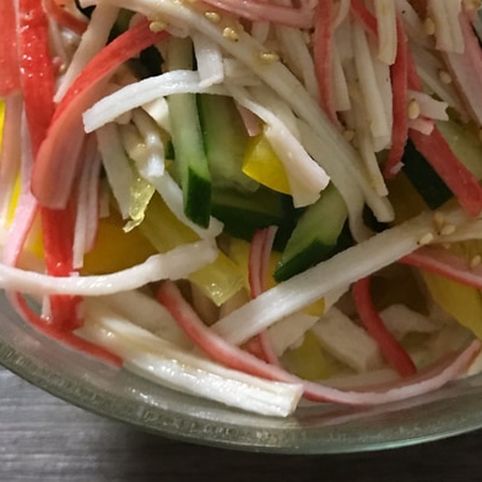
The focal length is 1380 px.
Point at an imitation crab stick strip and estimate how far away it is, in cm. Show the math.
Pixel: (309, 388)
Edges: (157, 297), (459, 375)
Size in pixels = sqrt((459 - 157)**2 + (375 - 297)**2) = 312 px
Actual size ~ 6.9 cm
Depth = focal length * actual size / size in pixels = 1380 * 6.9 / 312 = 30.5 cm
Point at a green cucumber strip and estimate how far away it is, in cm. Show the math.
Pixel: (188, 140)
Edges: (175, 37), (200, 226)
Size in pixels = sqrt((200 - 175)**2 + (226 - 37)**2) = 191 px
Actual size ~ 4.0 cm
Depth = focal length * actual size / size in pixels = 1380 * 4.0 / 191 = 28.9 cm
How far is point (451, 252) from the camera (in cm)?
31.0
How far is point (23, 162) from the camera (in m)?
0.318
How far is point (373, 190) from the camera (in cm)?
30.7
